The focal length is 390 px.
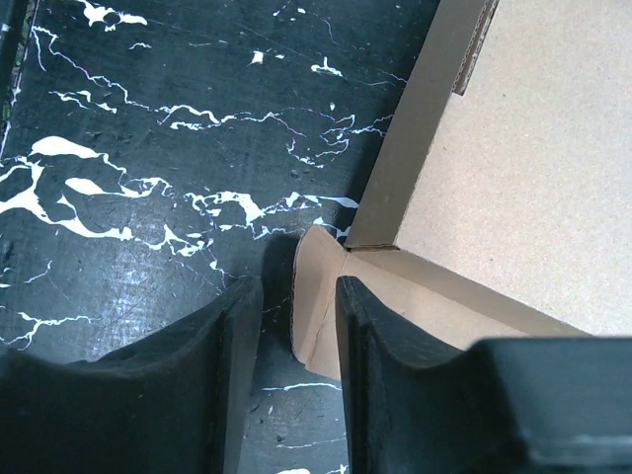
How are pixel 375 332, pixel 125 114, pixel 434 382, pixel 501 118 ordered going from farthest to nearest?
pixel 125 114, pixel 501 118, pixel 375 332, pixel 434 382

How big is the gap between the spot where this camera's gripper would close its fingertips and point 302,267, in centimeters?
3.2

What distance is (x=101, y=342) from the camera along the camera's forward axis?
0.168 m

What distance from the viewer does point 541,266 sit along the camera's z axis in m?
0.144

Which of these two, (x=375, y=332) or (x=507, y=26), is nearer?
(x=375, y=332)

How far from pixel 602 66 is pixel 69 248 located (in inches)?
9.24

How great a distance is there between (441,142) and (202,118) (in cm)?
10.9

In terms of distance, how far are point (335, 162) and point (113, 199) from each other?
4.11 inches

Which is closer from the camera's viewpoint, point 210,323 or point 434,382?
point 434,382

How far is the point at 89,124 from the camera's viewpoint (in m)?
0.171

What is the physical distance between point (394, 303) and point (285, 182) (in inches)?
3.14

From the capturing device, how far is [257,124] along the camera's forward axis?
0.186 m

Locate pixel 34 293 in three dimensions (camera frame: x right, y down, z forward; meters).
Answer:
(-0.121, 0.023, 0.164)

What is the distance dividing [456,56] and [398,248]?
8.0 cm

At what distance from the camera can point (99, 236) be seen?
170 millimetres

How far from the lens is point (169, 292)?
175mm

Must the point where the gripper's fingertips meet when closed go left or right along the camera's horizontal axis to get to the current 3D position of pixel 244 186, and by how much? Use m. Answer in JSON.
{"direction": "left", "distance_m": 0.026}

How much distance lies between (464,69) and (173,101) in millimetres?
126

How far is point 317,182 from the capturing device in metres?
0.191

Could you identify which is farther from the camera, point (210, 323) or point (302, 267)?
point (302, 267)

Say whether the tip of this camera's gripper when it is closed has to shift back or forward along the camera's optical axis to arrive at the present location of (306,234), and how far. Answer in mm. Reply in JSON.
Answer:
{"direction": "forward", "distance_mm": 33}

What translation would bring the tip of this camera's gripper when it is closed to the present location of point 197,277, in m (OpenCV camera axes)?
(-0.046, 0.000, 0.028)

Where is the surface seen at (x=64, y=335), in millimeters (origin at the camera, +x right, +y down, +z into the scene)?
(-109, 41, 166)

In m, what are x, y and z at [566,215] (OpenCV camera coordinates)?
(0.096, -0.010, 0.148)

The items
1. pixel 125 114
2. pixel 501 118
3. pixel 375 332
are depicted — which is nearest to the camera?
pixel 375 332

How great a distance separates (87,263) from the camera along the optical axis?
0.169m

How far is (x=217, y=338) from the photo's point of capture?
0.086 metres
